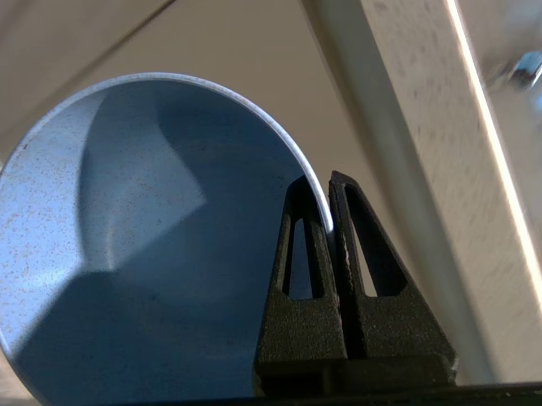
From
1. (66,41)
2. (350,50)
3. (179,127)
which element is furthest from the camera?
(66,41)

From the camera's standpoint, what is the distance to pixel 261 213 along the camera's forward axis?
161 mm

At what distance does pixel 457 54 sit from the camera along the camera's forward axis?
0.522 ft

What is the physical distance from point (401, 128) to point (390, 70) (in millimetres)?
29

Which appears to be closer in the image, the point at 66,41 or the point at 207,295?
the point at 207,295

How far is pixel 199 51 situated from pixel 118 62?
0.075m

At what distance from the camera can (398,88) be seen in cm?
17.8

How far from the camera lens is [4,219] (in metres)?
0.143

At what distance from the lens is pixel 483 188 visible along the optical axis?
17.4 cm

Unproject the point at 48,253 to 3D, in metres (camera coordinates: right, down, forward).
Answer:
(-0.091, 0.021, 0.156)

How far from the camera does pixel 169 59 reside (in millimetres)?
272

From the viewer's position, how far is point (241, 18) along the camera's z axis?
23.4 centimetres

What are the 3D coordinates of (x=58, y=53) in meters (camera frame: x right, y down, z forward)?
(-0.172, -0.121, 0.310)

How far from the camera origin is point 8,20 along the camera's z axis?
0.306m

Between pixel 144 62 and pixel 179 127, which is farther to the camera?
pixel 144 62

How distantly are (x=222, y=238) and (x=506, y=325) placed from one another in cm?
15.7

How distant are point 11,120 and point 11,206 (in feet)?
0.943

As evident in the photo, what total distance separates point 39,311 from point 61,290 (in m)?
0.011

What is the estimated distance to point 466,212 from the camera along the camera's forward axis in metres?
0.181

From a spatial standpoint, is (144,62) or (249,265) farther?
(144,62)

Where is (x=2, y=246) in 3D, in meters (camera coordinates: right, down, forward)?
(-0.100, 0.016, 0.143)

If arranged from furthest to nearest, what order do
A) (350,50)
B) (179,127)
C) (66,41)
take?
(66,41), (350,50), (179,127)

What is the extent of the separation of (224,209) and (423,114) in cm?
10.6
